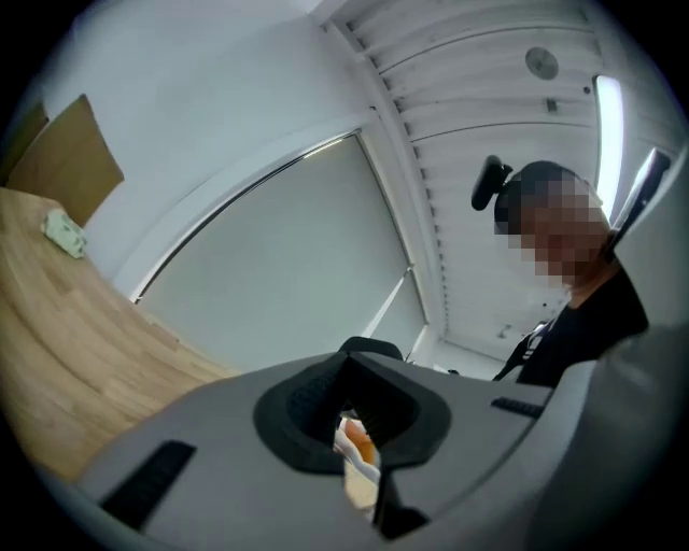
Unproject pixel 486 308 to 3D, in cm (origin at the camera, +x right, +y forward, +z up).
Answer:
(221.8, 203.7, -55.4)

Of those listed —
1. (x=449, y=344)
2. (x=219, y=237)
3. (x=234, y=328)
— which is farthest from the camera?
(x=449, y=344)

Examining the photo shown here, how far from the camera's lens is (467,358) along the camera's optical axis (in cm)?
274.7

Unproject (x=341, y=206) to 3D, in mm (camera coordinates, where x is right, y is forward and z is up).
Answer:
(-19, 1193, 516)

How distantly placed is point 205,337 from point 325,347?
91.2cm

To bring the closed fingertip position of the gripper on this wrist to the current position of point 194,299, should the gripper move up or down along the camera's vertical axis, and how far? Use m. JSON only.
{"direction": "down", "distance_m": 0.081}

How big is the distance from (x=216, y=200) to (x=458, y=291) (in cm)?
293.9

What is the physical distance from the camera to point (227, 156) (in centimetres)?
49.5

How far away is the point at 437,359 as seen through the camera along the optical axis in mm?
3049

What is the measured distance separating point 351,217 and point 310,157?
0.546m

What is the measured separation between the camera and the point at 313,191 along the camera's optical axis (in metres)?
1.013

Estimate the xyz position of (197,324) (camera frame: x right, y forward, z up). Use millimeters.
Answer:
(-765, 656, -269)

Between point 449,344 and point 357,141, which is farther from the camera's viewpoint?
point 449,344

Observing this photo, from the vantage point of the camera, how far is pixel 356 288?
1460 mm

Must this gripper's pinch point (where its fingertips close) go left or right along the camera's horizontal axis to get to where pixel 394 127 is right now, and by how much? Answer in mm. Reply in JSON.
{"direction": "right", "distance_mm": 398}

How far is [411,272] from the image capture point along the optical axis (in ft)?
7.112

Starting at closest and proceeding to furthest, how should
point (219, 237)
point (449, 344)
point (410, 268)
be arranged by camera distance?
point (219, 237)
point (410, 268)
point (449, 344)

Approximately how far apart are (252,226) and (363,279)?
1.020 meters

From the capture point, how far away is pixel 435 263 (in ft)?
6.485

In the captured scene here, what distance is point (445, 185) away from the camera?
52.84 inches

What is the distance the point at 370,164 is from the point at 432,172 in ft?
2.022

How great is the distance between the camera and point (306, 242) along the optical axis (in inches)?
41.15

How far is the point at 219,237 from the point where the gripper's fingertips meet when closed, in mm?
892

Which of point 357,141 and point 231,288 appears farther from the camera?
point 357,141

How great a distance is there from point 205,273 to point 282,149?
718 millimetres

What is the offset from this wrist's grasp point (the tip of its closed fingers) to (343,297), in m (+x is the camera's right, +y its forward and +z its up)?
(-0.011, 1.255, -0.155)

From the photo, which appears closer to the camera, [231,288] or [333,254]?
[231,288]
